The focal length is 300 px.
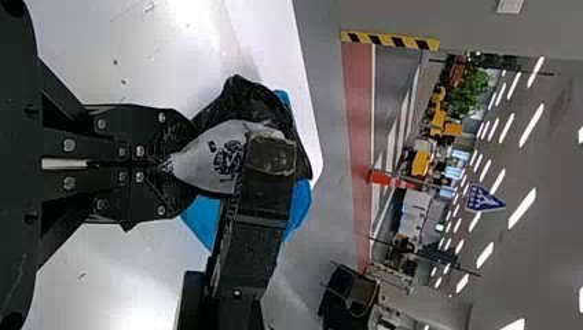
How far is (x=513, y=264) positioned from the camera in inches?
189.93

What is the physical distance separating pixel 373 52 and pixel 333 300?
136.17 inches

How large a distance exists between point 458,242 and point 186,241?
9.283 meters

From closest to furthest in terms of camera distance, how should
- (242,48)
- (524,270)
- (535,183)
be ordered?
(242,48) → (524,270) → (535,183)

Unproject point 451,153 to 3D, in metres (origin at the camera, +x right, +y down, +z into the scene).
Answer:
(4.986, -0.330, 9.241)

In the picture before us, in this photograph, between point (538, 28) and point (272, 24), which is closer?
point (272, 24)

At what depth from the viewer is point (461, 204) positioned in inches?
333.20

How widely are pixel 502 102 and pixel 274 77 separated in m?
10.271

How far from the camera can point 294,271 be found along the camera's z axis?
3.221m

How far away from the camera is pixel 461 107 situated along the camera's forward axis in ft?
30.227

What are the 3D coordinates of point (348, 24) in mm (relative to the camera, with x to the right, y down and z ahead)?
(467, -1155, 2442)

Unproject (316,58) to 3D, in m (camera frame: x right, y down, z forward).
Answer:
(0.196, -0.828, 2.330)

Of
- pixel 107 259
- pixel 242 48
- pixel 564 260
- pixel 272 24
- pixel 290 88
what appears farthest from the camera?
pixel 564 260

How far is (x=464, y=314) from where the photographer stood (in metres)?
6.210

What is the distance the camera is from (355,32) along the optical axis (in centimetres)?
247.1

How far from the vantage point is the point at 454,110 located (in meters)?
9.285

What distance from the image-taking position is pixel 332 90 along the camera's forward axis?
2.788 m

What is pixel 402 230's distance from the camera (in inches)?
339.41

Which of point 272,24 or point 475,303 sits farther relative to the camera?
point 475,303

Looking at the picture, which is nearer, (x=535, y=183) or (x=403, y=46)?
(x=403, y=46)

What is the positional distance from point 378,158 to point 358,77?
8.040ft

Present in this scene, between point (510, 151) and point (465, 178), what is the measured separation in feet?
7.358

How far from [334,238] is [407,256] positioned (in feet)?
16.442
